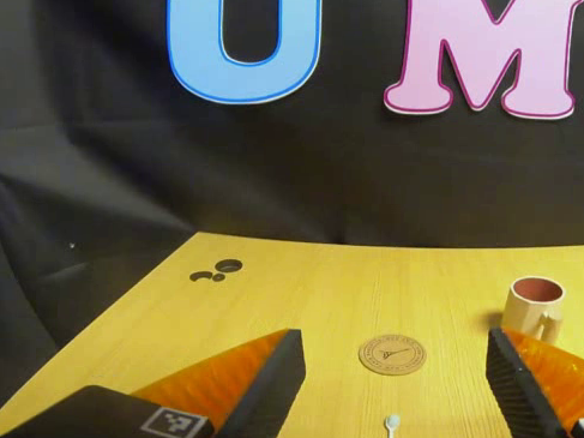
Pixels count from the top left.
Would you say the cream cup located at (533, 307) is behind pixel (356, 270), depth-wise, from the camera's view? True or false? false
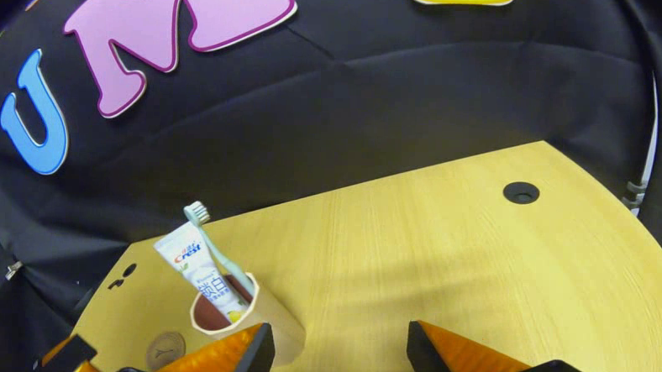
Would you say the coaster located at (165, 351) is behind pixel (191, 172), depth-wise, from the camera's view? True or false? false
